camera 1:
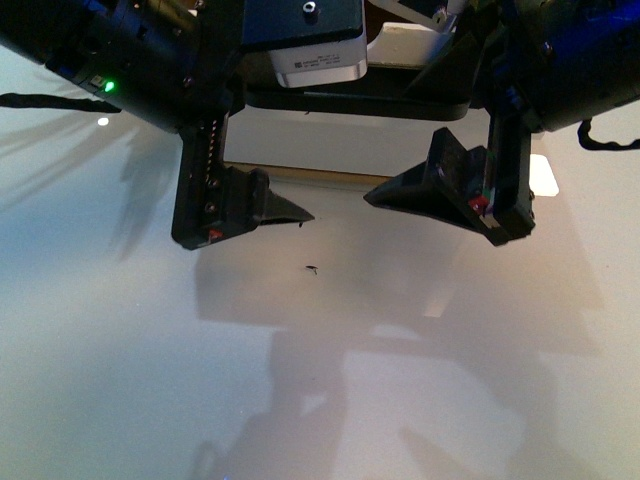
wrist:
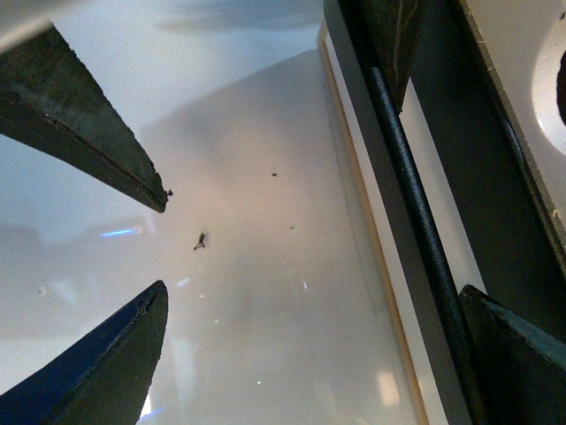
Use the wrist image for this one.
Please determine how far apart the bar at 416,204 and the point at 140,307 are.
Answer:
Around 7.4 centimeters, point to point.
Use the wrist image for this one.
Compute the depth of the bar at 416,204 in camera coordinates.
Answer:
It's roughly 9.1 centimeters from the lens.
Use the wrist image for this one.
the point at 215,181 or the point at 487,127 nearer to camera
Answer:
The point at 487,127 is closest.
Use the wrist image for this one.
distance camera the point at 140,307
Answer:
It's about 8.6 centimeters away.
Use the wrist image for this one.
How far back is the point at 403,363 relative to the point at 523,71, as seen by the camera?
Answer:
The point at 403,363 is farther by 15.1 centimeters.
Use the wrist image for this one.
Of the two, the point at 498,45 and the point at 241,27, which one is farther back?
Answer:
That would be the point at 241,27.
